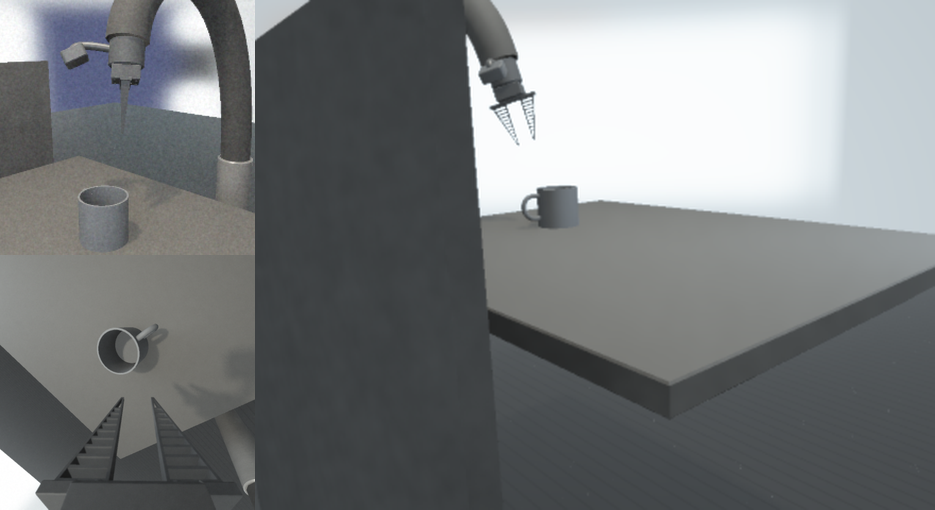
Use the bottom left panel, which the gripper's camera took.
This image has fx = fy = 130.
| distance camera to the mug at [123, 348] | 289 millimeters |
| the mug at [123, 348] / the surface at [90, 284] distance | 143 millimeters |
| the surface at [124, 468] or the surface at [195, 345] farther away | The surface at [124, 468] |
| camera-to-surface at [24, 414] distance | 2169 millimeters |
